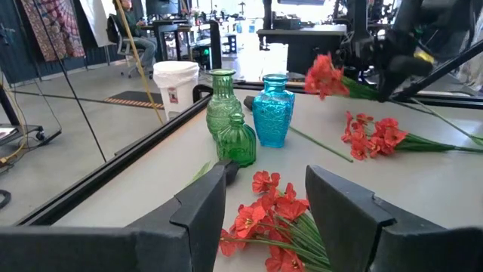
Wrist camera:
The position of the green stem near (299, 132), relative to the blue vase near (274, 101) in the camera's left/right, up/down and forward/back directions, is 64 millimetres right, 51 millimetres down and 93 millimetres forward.
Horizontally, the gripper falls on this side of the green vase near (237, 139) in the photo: right
